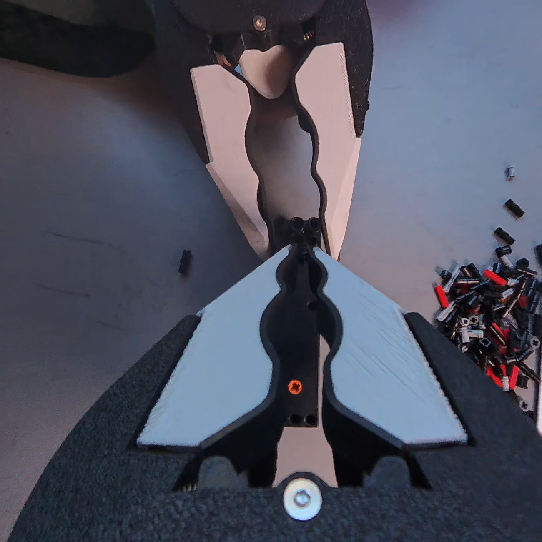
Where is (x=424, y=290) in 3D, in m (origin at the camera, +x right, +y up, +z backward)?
(0.114, -0.015, -0.235)

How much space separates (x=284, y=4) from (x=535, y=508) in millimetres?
184

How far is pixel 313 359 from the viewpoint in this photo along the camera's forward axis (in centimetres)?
16.6

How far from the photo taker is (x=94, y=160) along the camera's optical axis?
0.265m

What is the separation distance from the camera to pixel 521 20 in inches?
11.42

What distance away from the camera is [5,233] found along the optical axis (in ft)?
0.829

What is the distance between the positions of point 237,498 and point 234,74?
0.539ft

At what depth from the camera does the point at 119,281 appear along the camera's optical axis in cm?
24.3

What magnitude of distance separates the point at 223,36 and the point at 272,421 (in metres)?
0.162

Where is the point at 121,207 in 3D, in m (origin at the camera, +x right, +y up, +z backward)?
(-0.104, 0.044, -0.256)

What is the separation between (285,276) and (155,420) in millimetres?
64

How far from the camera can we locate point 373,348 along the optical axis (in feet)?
0.267

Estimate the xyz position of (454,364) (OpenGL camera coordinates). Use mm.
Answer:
(44, -23, -75)

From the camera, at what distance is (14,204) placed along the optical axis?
0.846 feet

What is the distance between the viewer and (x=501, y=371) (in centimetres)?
21.3

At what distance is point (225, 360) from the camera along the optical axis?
82mm
